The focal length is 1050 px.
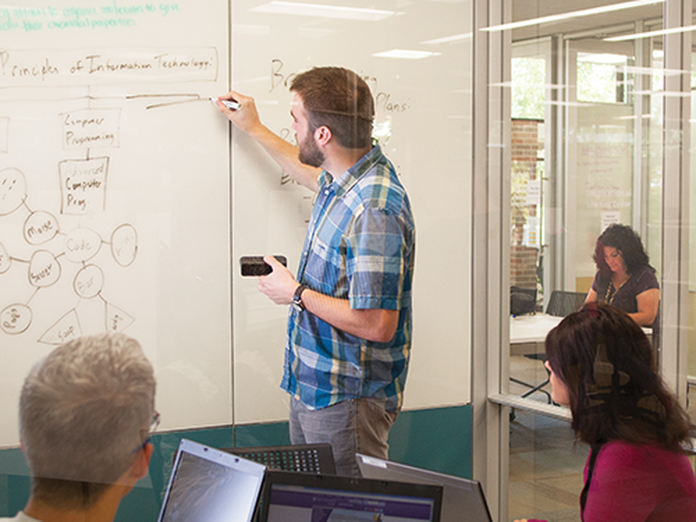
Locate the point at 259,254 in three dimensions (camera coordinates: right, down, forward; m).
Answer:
(-0.27, -0.02, 3.27)

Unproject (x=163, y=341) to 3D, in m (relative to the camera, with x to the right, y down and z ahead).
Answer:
(-0.53, 0.23, 3.09)

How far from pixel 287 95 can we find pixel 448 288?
87 cm

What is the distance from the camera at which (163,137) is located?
3.07 m

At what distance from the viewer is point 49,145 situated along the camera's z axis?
2.88 m

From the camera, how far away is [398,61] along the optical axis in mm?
3498

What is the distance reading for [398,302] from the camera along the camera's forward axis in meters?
3.37

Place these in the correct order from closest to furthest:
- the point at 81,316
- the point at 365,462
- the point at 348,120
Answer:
1. the point at 365,462
2. the point at 81,316
3. the point at 348,120

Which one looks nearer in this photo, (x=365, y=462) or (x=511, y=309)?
(x=365, y=462)

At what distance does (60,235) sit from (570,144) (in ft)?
5.57

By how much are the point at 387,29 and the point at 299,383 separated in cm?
119

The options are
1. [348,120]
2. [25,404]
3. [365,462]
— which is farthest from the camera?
[348,120]

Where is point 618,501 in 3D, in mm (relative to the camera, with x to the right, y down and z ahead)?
(593, 529, 2236)

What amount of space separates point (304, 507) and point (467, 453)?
174 cm

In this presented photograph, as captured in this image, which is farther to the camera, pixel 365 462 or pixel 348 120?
pixel 348 120

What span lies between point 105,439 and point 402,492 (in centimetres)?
61

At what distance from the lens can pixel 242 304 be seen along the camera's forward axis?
3.26m

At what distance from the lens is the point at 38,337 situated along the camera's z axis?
8.77 feet

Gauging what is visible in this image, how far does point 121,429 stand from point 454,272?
6.69 feet

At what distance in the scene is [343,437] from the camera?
321 centimetres

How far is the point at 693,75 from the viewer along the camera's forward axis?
321 cm

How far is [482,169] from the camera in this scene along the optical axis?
145 inches

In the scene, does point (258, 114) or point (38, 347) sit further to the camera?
point (258, 114)
